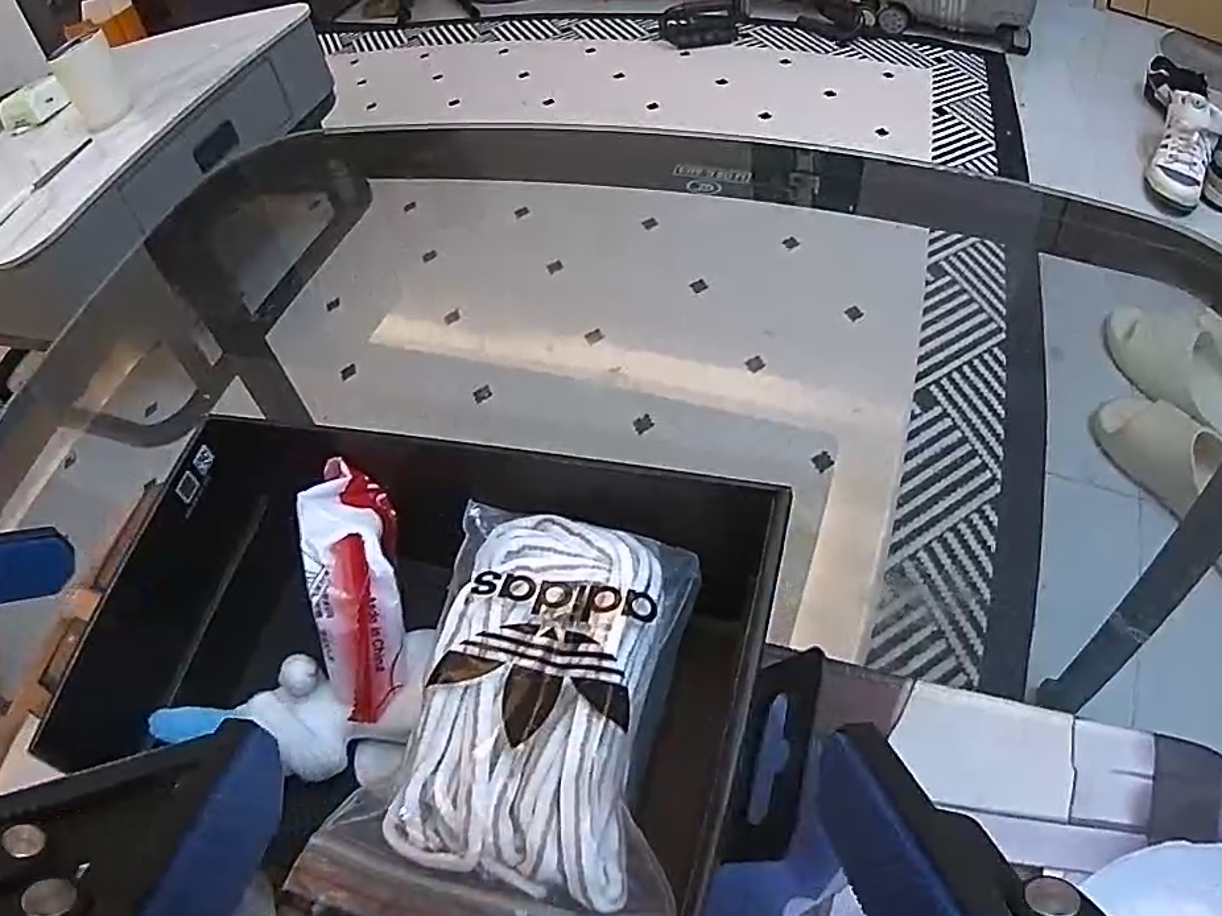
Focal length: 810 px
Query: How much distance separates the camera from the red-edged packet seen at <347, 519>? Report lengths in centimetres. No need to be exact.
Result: Somewhere near 20 centimetres.
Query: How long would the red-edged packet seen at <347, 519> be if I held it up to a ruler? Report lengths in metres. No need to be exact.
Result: I'd put the red-edged packet seen at <347, 519> at 0.07 metres.
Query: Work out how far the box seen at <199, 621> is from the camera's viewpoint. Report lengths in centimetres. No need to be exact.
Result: Maybe 24 centimetres.
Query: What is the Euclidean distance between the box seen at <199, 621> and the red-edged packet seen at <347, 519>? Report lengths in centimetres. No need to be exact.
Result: About 8 centimetres.
